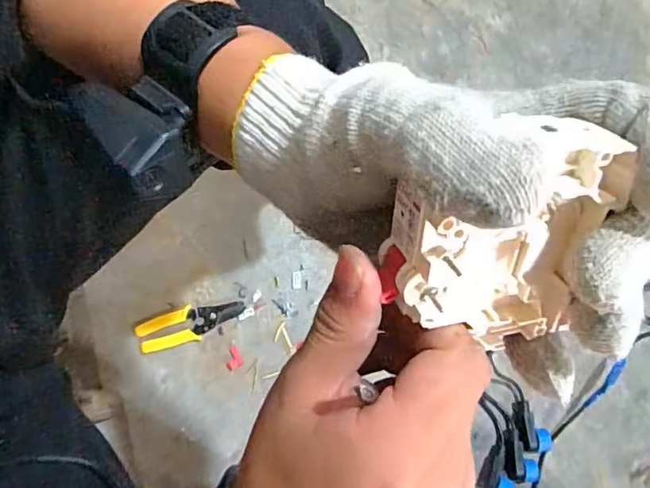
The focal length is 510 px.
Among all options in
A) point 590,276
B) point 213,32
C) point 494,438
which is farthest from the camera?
point 494,438

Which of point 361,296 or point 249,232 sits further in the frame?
point 249,232

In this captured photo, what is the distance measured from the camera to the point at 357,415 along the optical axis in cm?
16.5

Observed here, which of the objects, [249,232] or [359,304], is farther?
[249,232]

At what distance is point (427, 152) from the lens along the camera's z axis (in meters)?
0.140

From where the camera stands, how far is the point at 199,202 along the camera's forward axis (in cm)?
78.6

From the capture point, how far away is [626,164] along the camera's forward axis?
159 mm

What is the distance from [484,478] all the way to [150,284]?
56.7 centimetres

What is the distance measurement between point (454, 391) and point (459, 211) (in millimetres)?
58

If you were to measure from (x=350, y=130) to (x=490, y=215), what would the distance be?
57 millimetres

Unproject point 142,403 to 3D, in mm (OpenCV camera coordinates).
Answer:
(-272, 238, 767)

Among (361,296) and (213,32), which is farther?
(213,32)

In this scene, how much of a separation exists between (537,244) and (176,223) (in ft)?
2.233

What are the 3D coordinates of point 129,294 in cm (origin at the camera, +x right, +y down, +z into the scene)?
(-29.4, 7.6, 77.1)

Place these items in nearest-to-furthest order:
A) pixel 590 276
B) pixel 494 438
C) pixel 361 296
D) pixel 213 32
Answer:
pixel 590 276
pixel 361 296
pixel 213 32
pixel 494 438

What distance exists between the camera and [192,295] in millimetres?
793

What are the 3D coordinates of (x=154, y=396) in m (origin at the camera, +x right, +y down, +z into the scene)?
(-0.256, 0.229, 0.770)

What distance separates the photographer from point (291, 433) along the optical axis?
0.176 m

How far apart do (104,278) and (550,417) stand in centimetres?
69.1

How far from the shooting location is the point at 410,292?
0.547 feet

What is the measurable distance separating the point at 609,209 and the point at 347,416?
10.6 cm

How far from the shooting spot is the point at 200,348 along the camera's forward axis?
2.585ft

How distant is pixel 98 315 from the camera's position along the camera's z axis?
0.760m
